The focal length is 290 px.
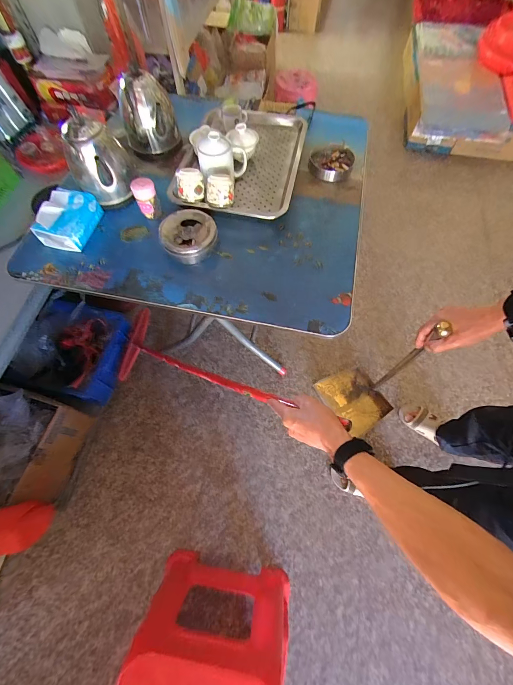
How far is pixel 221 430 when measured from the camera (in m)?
1.177

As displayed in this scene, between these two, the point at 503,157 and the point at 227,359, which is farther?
the point at 503,157

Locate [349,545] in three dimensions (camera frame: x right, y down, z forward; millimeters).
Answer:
(332, 722, 1037)

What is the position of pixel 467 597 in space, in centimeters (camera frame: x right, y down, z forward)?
(19.6, 23.6, 27.0)

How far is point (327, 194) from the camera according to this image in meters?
0.748

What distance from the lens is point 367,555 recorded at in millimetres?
977

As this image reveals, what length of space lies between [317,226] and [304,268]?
12.1 centimetres

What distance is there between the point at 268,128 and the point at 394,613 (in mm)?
1514

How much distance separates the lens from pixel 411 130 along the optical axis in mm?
1775

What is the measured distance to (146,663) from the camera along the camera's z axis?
0.555 meters

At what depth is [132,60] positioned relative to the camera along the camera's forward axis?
1.038 m

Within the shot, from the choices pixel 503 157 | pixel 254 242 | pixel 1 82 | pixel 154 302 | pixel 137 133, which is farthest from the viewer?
pixel 503 157

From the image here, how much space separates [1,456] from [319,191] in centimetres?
118.8

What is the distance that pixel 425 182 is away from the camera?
5.747 feet

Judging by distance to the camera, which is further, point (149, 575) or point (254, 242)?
point (149, 575)

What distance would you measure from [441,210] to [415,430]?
1.305 meters

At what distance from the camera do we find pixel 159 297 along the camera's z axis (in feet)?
2.030

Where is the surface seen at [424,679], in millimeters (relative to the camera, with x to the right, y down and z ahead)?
(468, 937, 812)

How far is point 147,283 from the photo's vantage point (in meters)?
0.636

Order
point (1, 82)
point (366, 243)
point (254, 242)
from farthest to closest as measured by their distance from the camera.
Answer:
point (366, 243) → point (1, 82) → point (254, 242)

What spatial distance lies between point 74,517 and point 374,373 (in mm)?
1300

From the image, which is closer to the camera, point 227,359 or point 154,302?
point 154,302

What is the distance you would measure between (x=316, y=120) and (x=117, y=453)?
132.5 cm
